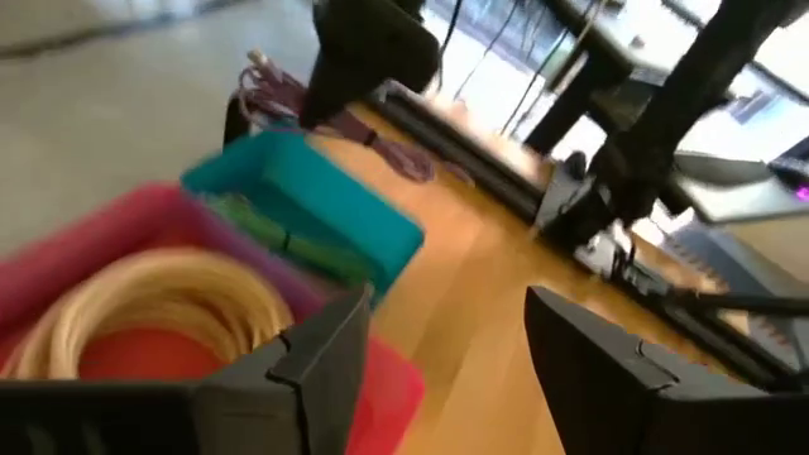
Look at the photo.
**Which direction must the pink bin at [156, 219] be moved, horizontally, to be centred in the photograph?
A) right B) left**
A

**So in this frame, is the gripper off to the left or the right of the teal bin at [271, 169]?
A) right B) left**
A

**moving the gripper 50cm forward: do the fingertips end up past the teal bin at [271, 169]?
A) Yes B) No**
A

